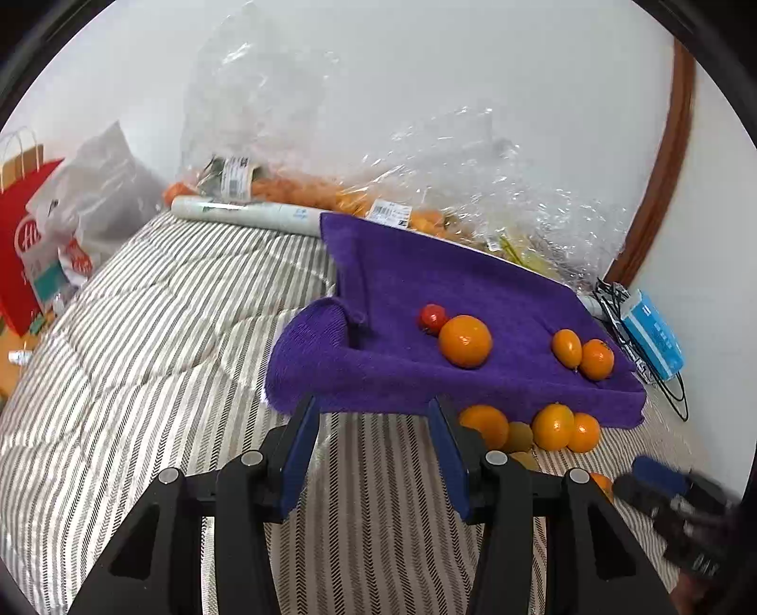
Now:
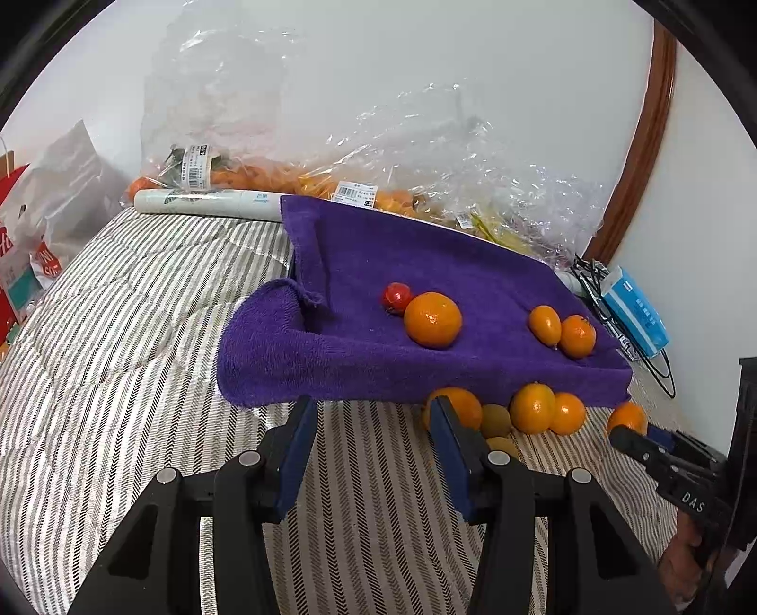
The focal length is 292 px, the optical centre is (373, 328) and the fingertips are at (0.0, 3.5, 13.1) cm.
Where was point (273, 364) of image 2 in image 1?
[323, 378]
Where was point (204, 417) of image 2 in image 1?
[250, 424]
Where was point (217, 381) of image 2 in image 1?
[265, 390]
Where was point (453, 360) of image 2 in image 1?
[483, 379]
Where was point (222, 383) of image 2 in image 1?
[270, 393]
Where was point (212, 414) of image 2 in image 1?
[258, 421]
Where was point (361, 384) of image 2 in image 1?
[400, 399]
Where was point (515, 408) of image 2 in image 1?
[537, 426]
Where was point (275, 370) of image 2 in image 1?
[324, 384]
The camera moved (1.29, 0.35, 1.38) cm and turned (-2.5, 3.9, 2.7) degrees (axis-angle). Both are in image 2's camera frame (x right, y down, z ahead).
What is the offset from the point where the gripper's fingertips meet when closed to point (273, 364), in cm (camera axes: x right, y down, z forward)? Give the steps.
Same point in image 1: (323, 378)
Lens distortion: too large to triangulate
Depth ≈ 13.6 cm
Right of the camera ≈ -4.9 cm
Down from the camera ≈ 1.8 cm
Offset = (right, down, depth) - fingertips = (-4.9, 1.8, 13.6) - (0.0, 3.5, 13.1) = (-4.9, -1.7, 0.5) cm
Is that point where the fingertips would close? maybe
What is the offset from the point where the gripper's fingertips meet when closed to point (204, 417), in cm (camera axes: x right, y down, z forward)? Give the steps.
Same point in image 1: (250, 424)
Lens distortion: too large to triangulate
Depth ≈ 12.8 cm
Right of the camera ≈ -8.8 cm
Down from the camera ≈ 4.7 cm
Offset = (right, down, depth) - fingertips = (-8.8, 4.7, 12.8) - (0.0, 3.5, 13.1) = (-8.8, 1.2, -0.3) cm
Is that point where the fingertips would close? no
